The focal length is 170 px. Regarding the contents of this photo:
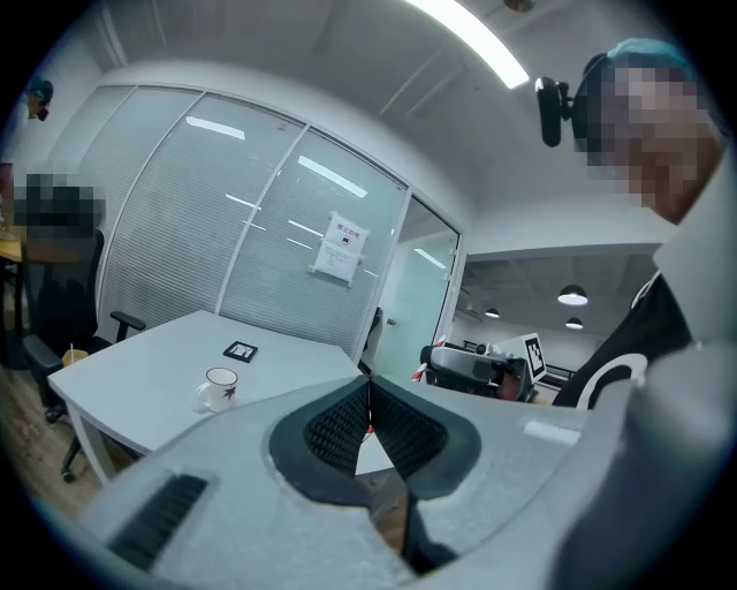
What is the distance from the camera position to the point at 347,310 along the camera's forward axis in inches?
54.49

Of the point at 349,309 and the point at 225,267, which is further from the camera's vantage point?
the point at 349,309

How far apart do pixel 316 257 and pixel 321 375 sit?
0.833 metres

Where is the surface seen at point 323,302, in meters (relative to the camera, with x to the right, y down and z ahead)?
(-0.350, 0.077, 1.289)

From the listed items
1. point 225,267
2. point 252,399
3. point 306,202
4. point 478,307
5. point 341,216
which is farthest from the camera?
point 478,307

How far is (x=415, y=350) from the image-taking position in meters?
2.010

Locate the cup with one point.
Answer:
[218, 387]

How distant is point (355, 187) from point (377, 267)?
2.367 feet

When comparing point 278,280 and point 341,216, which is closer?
point 278,280

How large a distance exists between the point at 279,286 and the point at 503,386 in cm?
126.1

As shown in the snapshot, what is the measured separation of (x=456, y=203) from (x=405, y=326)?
68.45 inches

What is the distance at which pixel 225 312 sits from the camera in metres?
0.969

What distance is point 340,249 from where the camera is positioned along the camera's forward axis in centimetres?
130.9

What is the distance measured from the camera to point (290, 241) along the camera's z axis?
45.21 inches

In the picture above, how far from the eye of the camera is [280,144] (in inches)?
40.57

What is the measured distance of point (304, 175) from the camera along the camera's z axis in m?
1.145

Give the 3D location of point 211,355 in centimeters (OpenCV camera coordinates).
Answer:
(-59.5, 23.8, 50.0)

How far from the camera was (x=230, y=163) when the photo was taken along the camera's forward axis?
886 millimetres
